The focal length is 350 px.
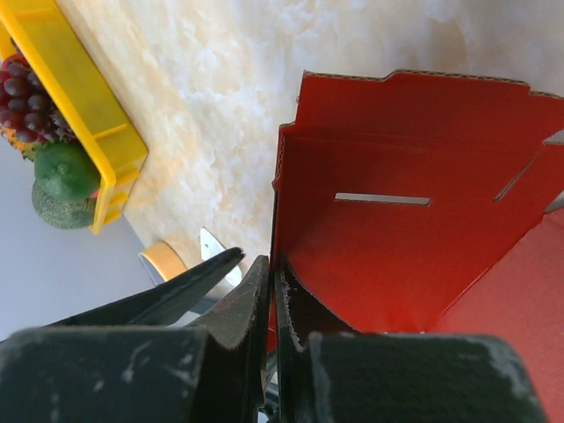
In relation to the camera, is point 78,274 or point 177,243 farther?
point 78,274

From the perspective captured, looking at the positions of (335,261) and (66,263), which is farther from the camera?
(66,263)

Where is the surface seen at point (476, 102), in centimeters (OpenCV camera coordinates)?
(6.2, -3.6, 10.9)

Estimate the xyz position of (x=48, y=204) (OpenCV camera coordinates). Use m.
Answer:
(-0.378, -0.017, 0.552)

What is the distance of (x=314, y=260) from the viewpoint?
168 millimetres

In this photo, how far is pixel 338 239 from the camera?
15.8 cm

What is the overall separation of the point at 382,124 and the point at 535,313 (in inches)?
4.51

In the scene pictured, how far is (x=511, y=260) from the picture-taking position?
0.154m

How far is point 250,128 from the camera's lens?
0.809ft

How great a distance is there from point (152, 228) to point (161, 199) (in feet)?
0.420

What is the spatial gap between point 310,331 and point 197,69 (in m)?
0.239

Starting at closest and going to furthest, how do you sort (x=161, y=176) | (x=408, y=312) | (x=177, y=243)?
(x=408, y=312) → (x=161, y=176) → (x=177, y=243)

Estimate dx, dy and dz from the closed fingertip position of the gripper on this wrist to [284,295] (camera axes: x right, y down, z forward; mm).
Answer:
(4, 3, -52)

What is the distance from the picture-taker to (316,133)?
105 millimetres

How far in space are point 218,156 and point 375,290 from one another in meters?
0.180

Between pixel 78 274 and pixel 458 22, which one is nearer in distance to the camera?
pixel 458 22

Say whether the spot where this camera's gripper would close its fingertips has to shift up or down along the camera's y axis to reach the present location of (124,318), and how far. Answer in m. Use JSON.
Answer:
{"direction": "down", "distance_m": 0.026}

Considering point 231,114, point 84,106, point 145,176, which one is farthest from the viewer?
point 145,176

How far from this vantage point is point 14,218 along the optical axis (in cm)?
63.3

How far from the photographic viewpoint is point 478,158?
0.426 ft

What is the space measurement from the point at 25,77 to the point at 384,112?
44.0 centimetres

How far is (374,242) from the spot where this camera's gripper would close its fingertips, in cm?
5.0

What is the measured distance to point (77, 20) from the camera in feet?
1.225

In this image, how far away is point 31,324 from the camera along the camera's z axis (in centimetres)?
61.7

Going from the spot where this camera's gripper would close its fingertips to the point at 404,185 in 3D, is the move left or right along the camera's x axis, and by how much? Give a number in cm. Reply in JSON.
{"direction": "right", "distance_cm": 5.2}

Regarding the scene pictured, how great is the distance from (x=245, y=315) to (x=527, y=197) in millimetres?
124

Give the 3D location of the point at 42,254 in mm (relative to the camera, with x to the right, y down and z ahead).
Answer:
(-451, 75, 644)
